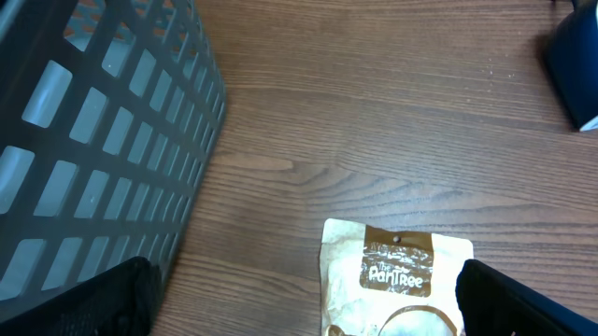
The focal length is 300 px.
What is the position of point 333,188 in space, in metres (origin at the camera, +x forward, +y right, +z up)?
(0.340, 0.037, -0.022)

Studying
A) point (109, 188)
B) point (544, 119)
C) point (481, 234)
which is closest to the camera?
point (109, 188)

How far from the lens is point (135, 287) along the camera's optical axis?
3.41 inches

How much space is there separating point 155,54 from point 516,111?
371mm

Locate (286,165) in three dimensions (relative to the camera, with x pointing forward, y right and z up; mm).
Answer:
(350, -15, 4)

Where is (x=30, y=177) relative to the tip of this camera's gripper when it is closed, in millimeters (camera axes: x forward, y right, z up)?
(33, -114, 30)

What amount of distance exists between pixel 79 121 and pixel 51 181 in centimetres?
3.1

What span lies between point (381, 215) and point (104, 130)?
26.6cm

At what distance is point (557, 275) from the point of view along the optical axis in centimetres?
30.3

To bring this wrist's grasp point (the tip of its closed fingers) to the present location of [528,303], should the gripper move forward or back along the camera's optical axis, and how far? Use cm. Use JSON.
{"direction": "back", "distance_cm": 2.8}

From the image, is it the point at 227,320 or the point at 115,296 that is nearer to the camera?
the point at 115,296

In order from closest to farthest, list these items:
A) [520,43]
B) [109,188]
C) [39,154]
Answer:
1. [39,154]
2. [109,188]
3. [520,43]

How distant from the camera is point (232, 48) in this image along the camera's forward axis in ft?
1.28

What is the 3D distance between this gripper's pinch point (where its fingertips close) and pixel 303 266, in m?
0.24

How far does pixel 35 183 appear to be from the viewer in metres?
0.13

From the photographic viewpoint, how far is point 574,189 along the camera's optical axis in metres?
0.32

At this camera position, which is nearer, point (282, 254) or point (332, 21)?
point (282, 254)

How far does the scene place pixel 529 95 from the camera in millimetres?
346

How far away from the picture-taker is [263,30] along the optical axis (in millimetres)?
393

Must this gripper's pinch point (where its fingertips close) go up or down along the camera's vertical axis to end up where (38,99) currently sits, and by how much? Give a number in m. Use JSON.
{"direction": "up", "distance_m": 0.062}

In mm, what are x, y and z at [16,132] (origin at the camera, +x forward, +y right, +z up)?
(118, -111, 14)

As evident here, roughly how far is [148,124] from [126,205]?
57 millimetres

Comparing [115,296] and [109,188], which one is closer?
[115,296]

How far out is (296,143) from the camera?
1.165ft

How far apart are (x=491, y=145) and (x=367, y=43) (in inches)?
7.42

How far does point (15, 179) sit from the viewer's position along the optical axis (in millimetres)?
122

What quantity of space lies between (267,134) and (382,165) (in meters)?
0.14
